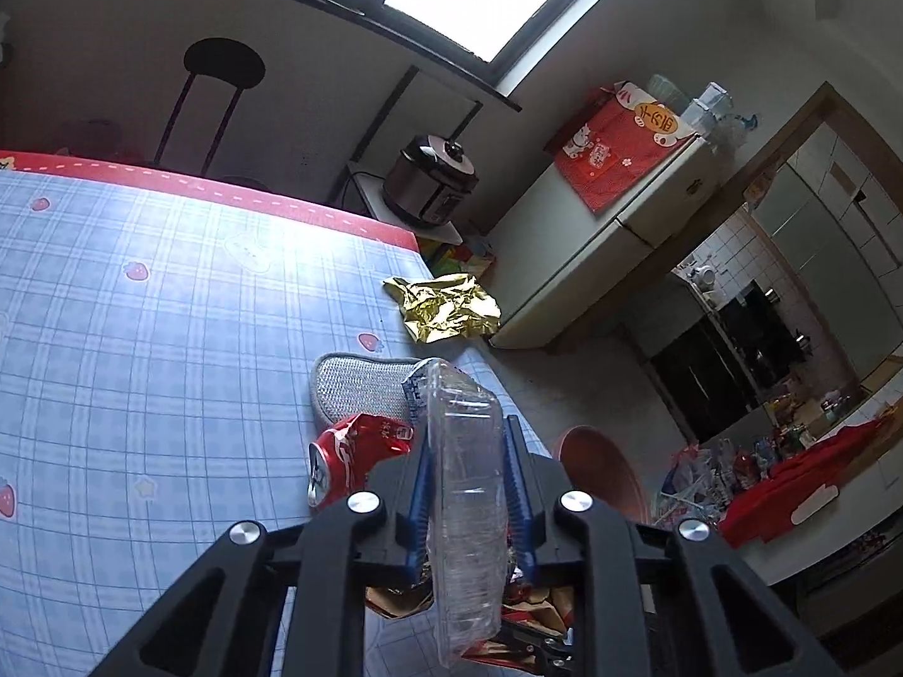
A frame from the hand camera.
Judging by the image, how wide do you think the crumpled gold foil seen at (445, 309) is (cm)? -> 13.0 cm
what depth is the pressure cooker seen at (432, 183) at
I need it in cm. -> 115.0 cm
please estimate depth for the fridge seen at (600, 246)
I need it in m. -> 1.488 m
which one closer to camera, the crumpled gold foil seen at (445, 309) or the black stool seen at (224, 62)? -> The crumpled gold foil
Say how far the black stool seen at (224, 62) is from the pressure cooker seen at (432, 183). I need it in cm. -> 74.1 cm
